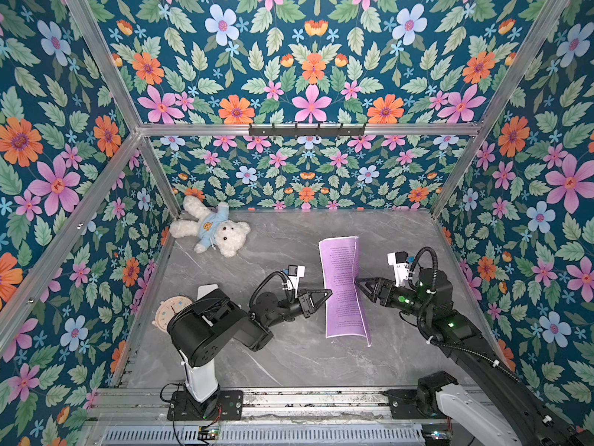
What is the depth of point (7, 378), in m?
0.54
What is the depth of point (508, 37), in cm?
75.4
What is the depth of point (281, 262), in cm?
105.5
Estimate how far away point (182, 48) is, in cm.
76.7
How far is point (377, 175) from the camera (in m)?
1.12
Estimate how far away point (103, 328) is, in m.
0.82
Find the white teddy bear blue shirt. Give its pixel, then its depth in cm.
(213, 227), 105.1 cm
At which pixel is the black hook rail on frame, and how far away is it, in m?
(273, 131), 0.930 m
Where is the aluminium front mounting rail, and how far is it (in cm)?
(120, 408), 76.3 cm
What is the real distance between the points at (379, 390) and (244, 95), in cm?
98.5
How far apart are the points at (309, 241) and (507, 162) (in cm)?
71.5
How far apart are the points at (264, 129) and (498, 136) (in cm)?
77.9
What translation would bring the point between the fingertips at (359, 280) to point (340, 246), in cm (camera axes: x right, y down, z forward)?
-4.3, -9.2, 6.0
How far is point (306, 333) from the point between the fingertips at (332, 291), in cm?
20.0
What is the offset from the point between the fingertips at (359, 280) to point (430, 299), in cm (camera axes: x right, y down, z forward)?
10.5, 1.0, -18.5
